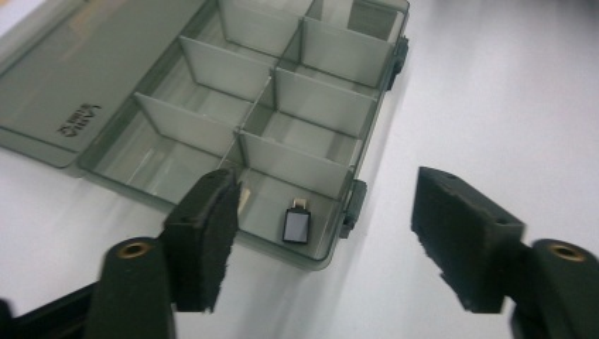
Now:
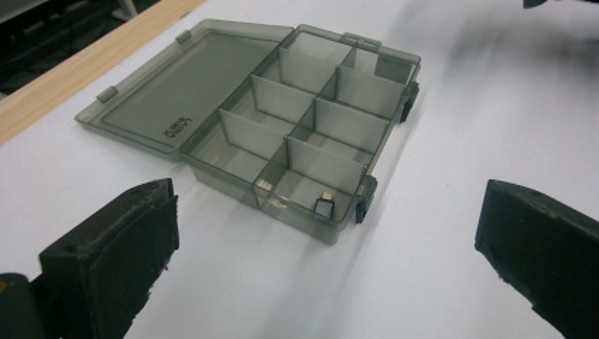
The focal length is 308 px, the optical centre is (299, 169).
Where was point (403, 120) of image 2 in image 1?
[388, 89]
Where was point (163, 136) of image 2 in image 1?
[58, 135]
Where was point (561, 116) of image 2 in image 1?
[566, 71]
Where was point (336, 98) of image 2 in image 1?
[302, 61]
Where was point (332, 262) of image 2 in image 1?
[314, 292]
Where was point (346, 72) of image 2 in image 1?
[313, 26]
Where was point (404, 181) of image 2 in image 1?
[395, 170]
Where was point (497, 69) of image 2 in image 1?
[492, 13]
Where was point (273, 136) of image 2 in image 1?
[219, 129]
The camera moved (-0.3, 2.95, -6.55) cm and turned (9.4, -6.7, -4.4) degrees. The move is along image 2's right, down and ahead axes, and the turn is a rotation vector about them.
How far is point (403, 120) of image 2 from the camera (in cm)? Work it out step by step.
In image 1: (388, 89)
Lens distortion: small
With the camera's turn undone = (388, 89) rotated by (-9.4, 6.7, 4.4) degrees = (430, 147)
Parallax in x = 430 − 403 = 27 px
Pixels from centre = 430 − 299 = 131 px
Depth = (focal length × move right − pixels from centre × move ahead) ÷ parallax = (308 × (-0.3) − 131 × (-6.55)) ÷ 27 = (-92.4 − (-858.05)) ÷ 27 = 765.65 ÷ 27 = 28.4 cm
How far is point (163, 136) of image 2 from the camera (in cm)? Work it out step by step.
In image 1: (58, 135)
Lens distortion: small
With the camera's turn undone = (58, 135) rotated by (-9.4, 6.7, 4.4) degrees = (114, 171)
Parallax in x = 114 − 163 = -49 px
Pixels from centre = 114 − 299 = -185 px
Depth = (focal length × move right − pixels from centre × move ahead) ÷ parallax = (308 × (-0.3) − (-185) × (-6.55)) ÷ (-49) = (-92.4 − 1211.75) ÷ (-49) = -1304.15 ÷ (-49) = 26.6 cm
